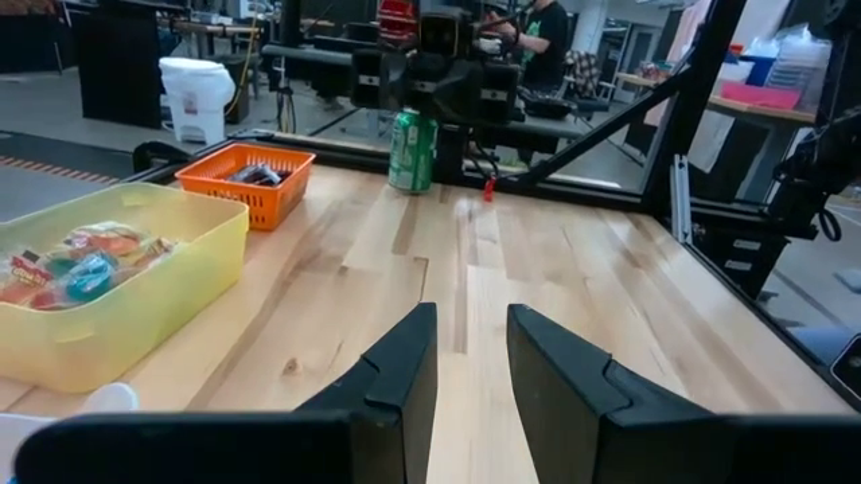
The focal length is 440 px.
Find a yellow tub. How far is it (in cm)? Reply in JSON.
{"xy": [70, 348], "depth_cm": 24.5}
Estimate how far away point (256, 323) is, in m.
0.349
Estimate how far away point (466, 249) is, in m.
0.525
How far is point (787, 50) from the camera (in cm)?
194.4
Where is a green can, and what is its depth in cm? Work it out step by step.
Position in the image: (413, 128)
Edges: (392, 150), (434, 154)
Size in pixels = √((434 − 392)² + (154 − 150)²) = 42 px
True size ≈ 6.2 cm
Distance = focal length × true size / size in pixels = 440 × 6.2 / 42 = 65.0 cm
